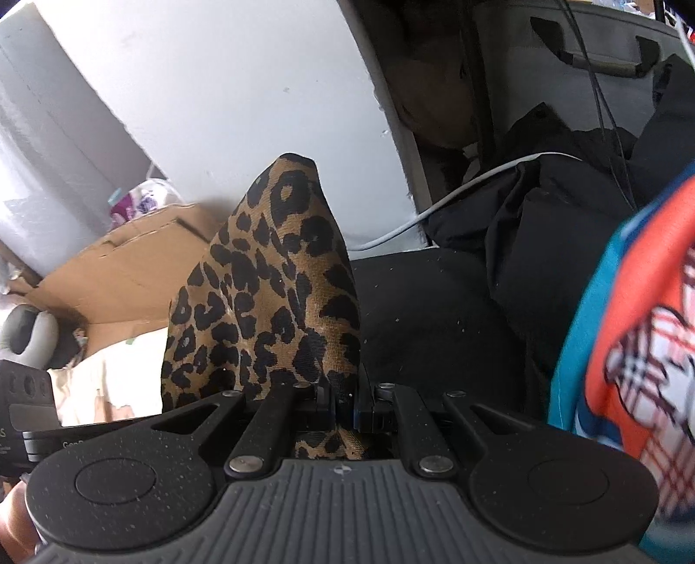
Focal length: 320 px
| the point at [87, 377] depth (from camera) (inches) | 22.4 |
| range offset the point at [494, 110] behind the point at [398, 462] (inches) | 11.3 |
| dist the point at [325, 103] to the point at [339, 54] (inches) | 1.7 |
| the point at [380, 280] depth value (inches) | 13.7 |
